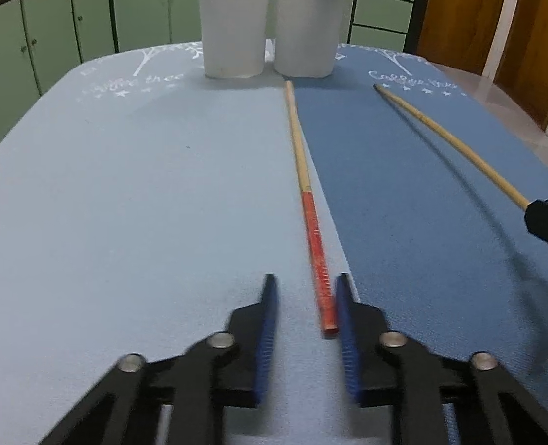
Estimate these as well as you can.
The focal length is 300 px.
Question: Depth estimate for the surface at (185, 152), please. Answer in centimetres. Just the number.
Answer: 19.6

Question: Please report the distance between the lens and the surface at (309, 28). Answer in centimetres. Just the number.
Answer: 25.0

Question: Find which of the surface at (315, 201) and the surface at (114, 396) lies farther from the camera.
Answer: surface at (315, 201)

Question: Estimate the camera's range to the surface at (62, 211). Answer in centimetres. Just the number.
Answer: 15.8

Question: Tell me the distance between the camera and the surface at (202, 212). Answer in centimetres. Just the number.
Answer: 16.1

